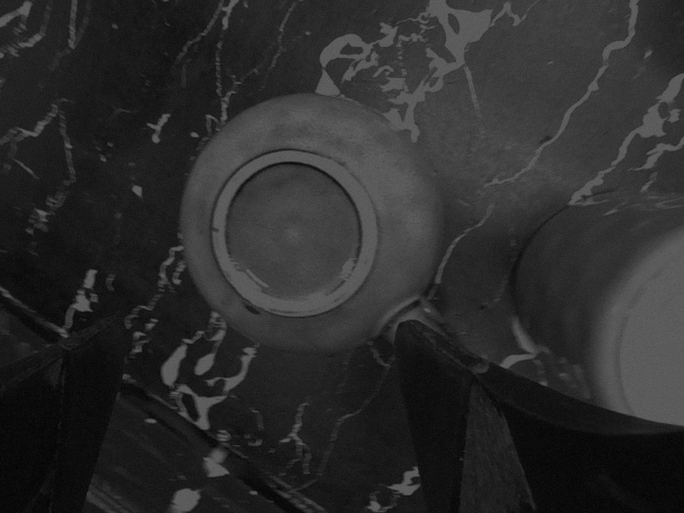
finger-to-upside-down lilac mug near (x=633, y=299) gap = 10.9 cm
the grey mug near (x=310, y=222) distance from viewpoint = 15.1 cm
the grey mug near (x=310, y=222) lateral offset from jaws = Right by 1.7 cm
